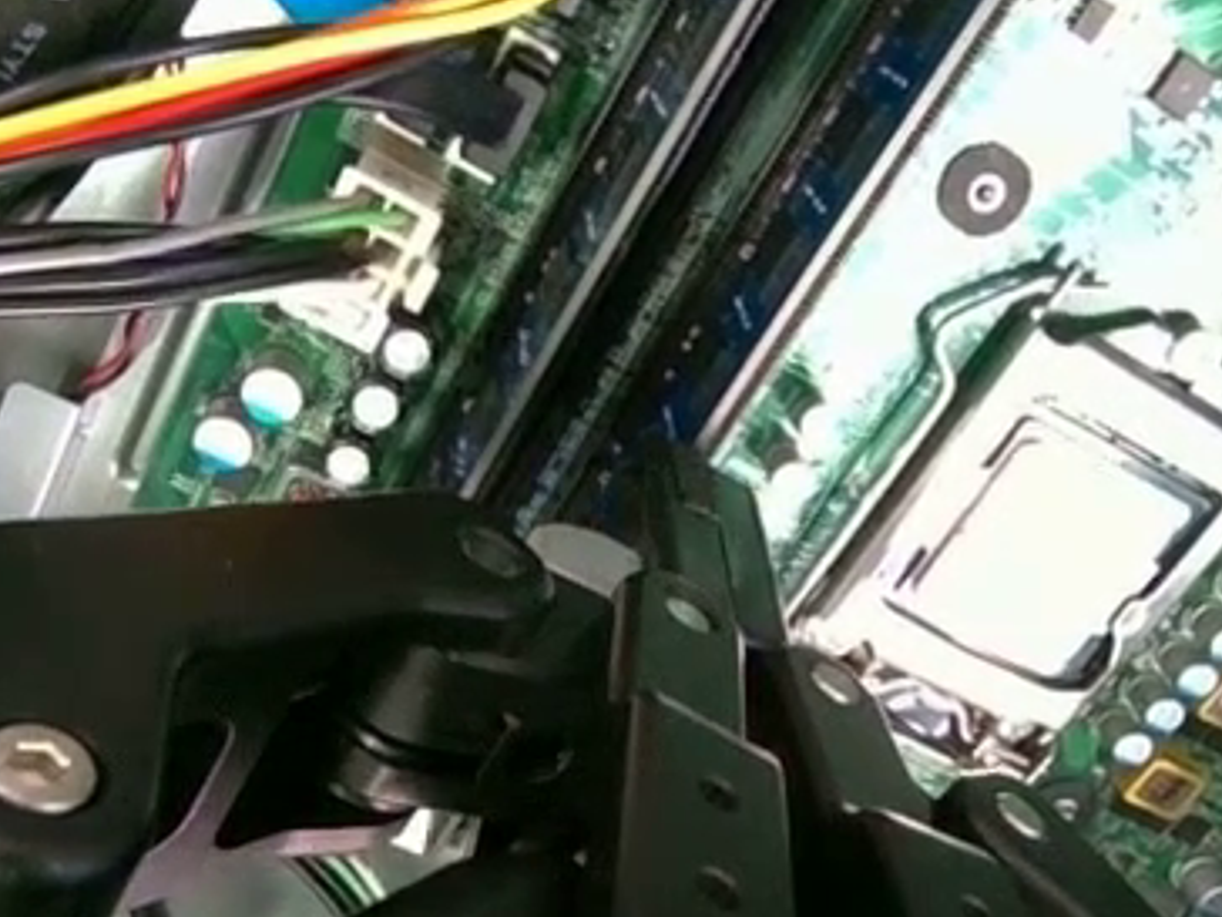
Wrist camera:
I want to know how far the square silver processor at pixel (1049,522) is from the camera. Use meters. 0.189
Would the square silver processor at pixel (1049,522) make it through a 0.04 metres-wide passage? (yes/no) no
